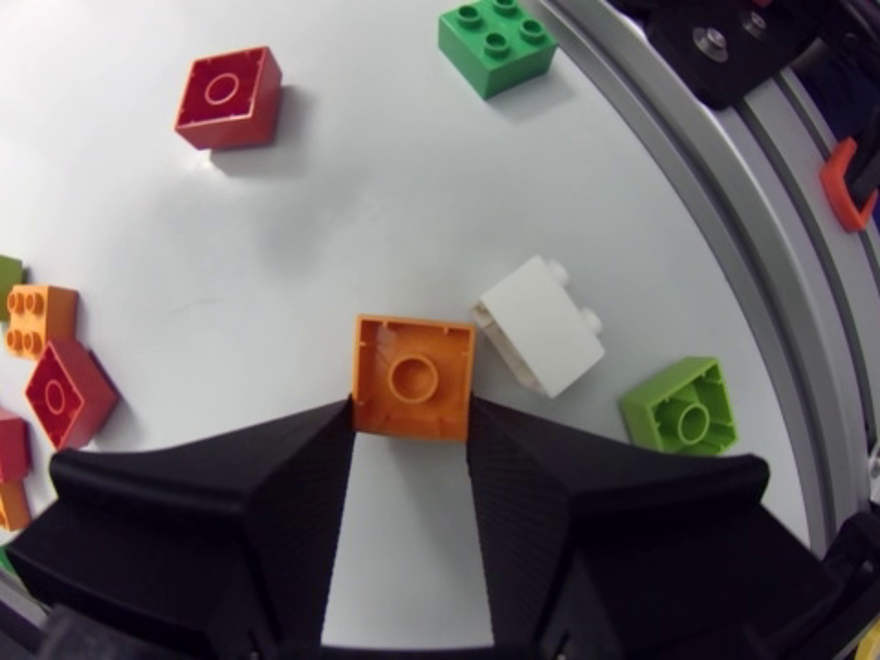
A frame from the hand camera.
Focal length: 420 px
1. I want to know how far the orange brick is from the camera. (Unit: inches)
4.5 in
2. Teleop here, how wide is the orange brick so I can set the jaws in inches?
1.3 in
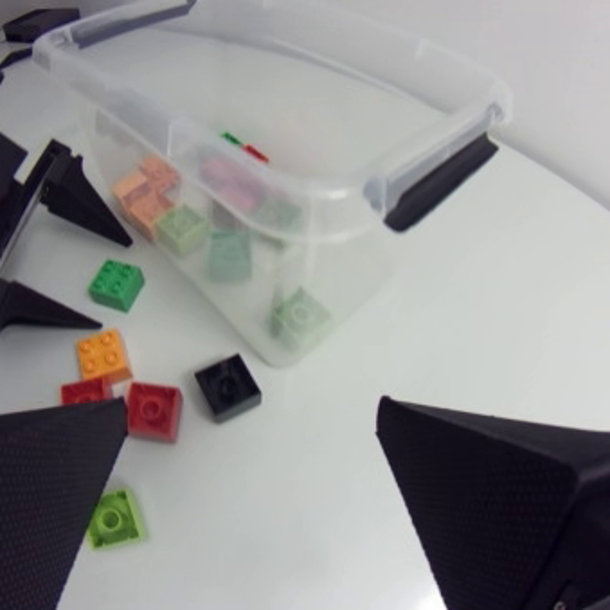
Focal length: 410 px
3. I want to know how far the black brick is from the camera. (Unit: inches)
10.0 in
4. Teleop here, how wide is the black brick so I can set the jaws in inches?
1.3 in
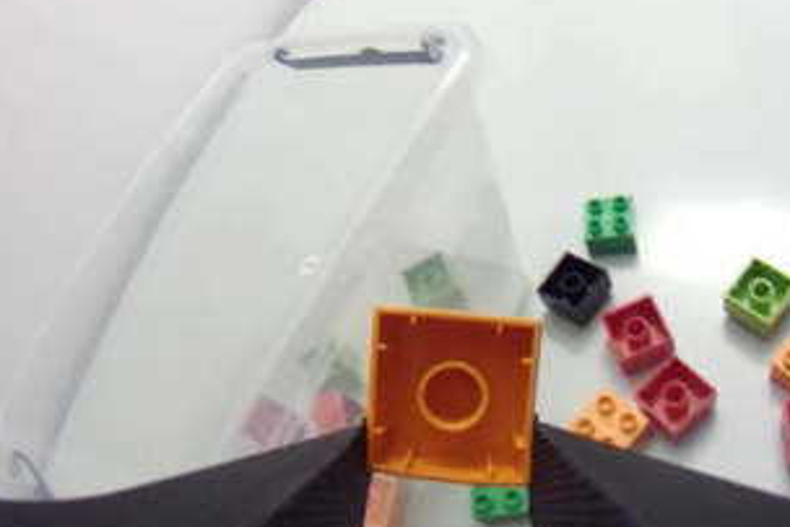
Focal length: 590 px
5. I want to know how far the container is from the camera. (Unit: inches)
13.1 in
